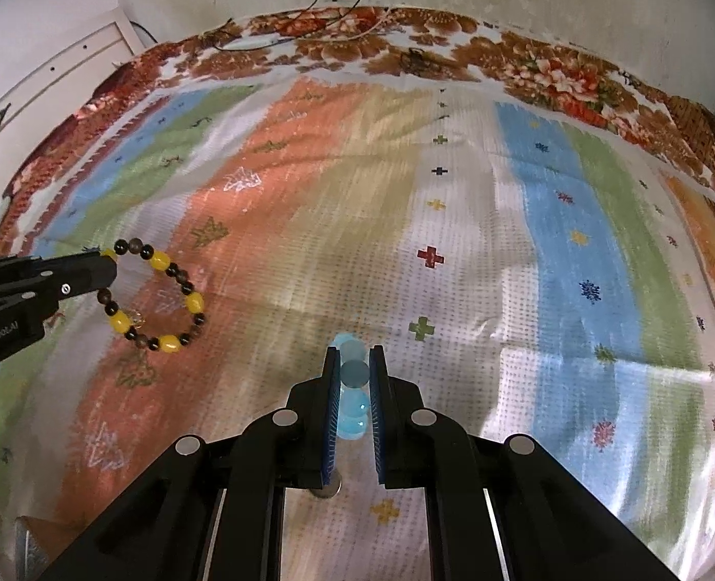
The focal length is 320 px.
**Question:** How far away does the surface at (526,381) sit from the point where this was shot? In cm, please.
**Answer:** approx. 17.4 cm

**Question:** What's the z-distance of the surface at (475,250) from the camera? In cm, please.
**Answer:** approx. 23.2 cm

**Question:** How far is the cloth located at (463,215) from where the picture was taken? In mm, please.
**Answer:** approx. 251 mm

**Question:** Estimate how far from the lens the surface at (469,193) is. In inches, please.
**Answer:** approx. 10.5 in

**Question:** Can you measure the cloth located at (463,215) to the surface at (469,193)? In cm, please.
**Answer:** approx. 3.2 cm

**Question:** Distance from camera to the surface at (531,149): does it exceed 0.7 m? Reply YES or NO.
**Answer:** NO

